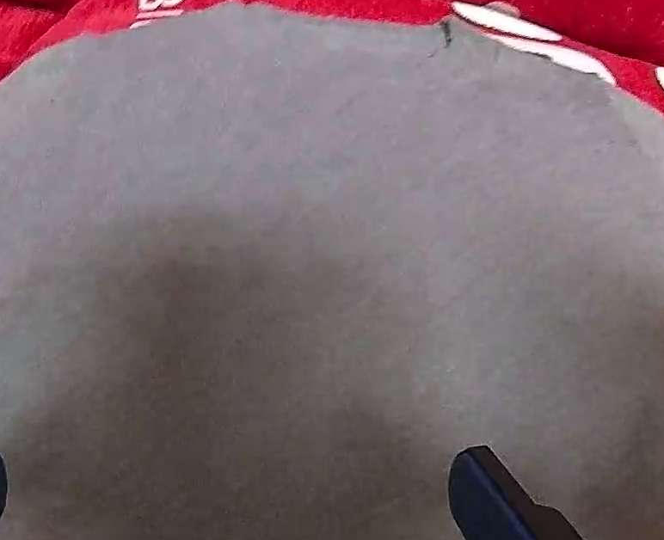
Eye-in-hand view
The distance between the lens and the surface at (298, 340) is 17.9 centimeters.
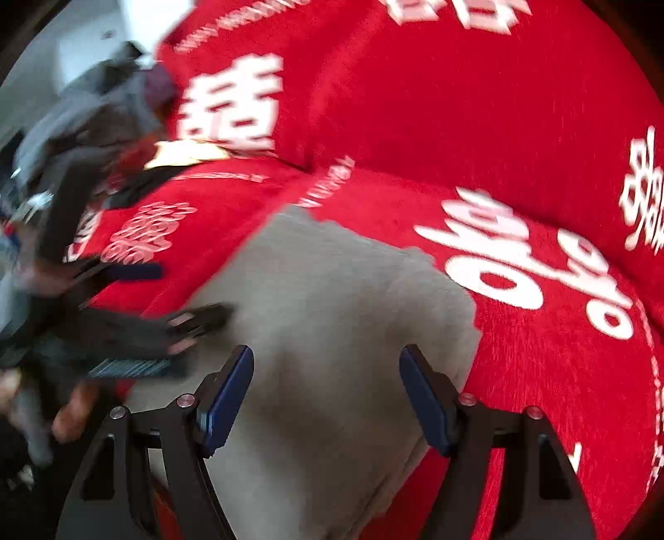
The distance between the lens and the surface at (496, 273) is 22.8 centimeters.
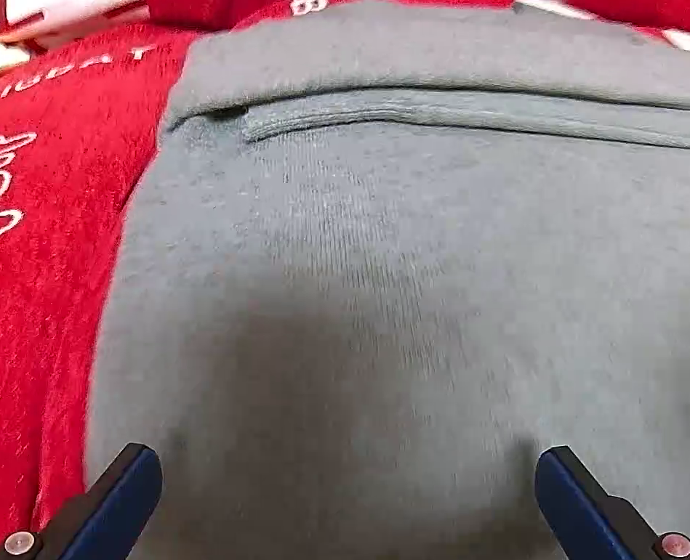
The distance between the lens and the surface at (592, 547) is 7.2 centimeters.
